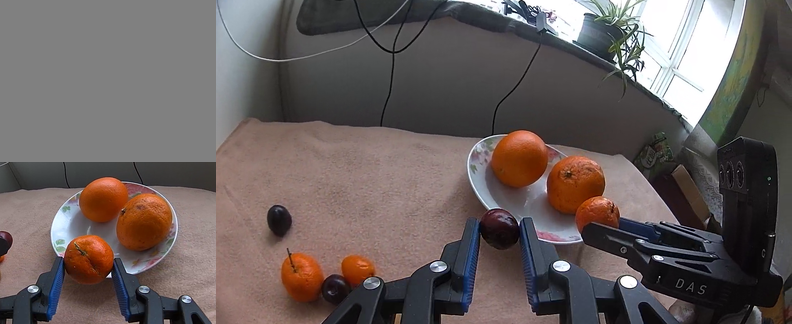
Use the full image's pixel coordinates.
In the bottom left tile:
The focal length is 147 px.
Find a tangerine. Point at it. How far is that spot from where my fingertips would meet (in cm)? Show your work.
Where the fingertips would meet: pixel (87, 264), depth ~ 12.9 cm
Tangerine: pixel (88, 259), depth ~ 10.3 cm
Ahead = object depth - fingertip depth = 10.3 - 12.9 = -2.6 cm
Right of the fingertips ~ 0.0 cm
Down from the fingertips ~ -1.1 cm
Total distance = sqrt(ahead**2 + right**2 + down**2) = sqrt((-2.6)**2 + 0.0**2 + (-1.1)**2) = 2.8 cm
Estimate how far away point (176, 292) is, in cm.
13.5
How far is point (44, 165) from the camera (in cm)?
47.6
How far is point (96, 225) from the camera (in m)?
0.235
